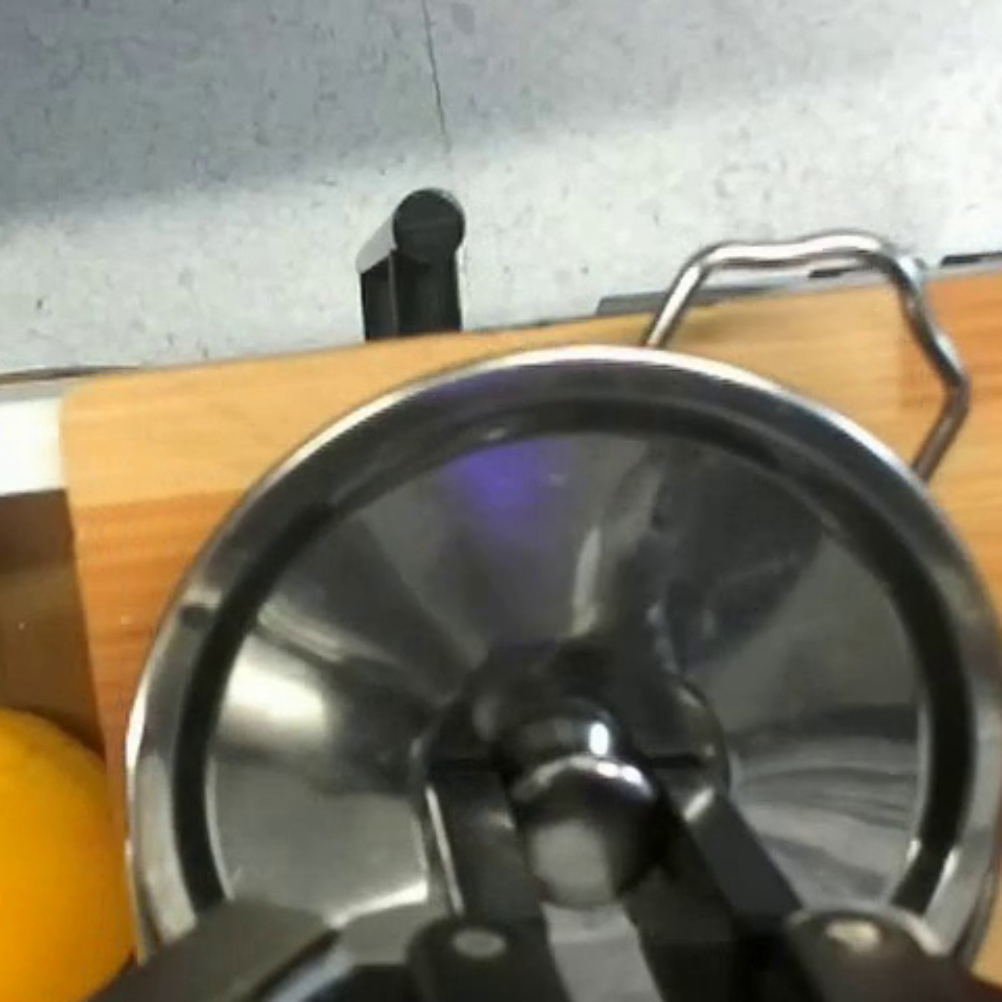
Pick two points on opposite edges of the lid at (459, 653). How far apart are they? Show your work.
Physical size: about 9.4 cm
Endpoints: (151, 661), (1000, 640)
Size in pixels = sqrt((1000 - 151)^2 + (661 - 640)^2) = 849 px
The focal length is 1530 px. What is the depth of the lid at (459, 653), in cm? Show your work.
Depth = focal length * physical size / size in pixels = 1530 * 9.4 / 849 = 16.9 cm
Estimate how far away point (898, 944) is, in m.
0.13
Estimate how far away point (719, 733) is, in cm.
17.0
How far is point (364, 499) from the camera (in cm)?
16.5
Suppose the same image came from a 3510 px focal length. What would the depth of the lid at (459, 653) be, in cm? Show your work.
Depth = focal length * physical size / size in pixels = 3510 * 9.4 / 849 = 38.9 cm
